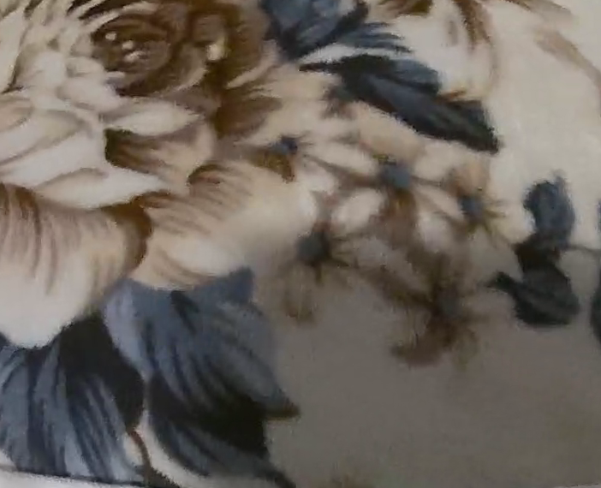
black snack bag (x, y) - black snack bag not found
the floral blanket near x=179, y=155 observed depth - 16.3 centimetres
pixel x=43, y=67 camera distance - 19.0 centimetres
